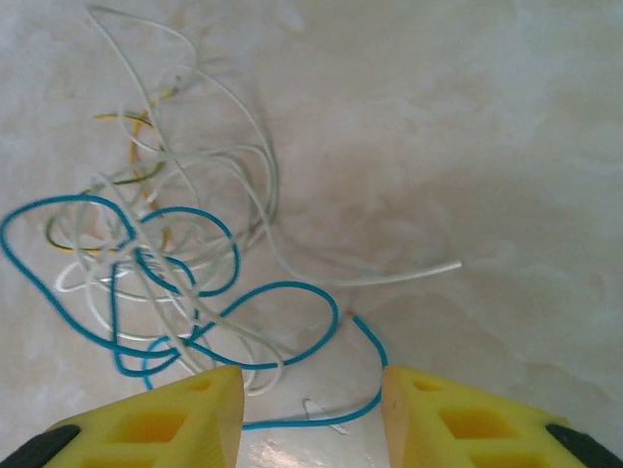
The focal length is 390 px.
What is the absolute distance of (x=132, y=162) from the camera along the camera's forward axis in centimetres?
18.9

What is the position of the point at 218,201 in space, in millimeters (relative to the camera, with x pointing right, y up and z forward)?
(-38, 13, 160)

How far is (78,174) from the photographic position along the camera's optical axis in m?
0.21

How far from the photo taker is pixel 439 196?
118 mm

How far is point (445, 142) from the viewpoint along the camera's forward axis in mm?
120

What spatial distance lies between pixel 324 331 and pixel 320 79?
0.09 meters

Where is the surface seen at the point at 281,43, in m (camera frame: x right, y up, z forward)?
(-0.012, 0.076, 0.156)

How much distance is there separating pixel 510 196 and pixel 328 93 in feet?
0.24

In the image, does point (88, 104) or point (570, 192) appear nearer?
point (570, 192)

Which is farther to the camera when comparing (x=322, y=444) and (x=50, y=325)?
(x=50, y=325)

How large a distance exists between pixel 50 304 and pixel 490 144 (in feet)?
0.73

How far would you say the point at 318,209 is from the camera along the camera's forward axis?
0.14 m

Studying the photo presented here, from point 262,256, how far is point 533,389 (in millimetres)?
94

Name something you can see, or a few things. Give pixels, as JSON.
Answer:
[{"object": "cables", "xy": [157, 259]}]

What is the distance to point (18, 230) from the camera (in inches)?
9.10

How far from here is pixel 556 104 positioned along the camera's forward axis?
0.11m

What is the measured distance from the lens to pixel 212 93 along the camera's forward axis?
6.70 inches

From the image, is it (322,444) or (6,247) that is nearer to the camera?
(322,444)
